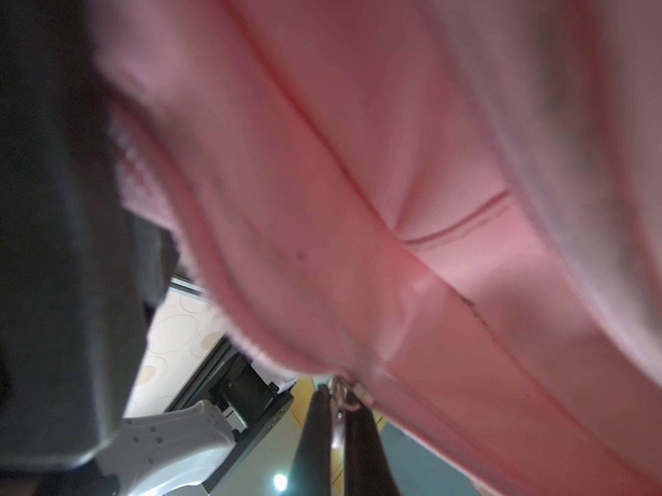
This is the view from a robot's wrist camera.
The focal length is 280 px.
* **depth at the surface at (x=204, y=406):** 32cm
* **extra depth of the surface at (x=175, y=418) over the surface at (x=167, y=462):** 5cm
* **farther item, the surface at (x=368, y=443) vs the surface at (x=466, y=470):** the surface at (x=466, y=470)
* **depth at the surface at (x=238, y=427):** 35cm
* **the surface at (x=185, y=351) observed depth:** 66cm
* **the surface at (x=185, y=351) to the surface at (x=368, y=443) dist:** 71cm
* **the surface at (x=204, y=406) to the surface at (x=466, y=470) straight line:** 31cm
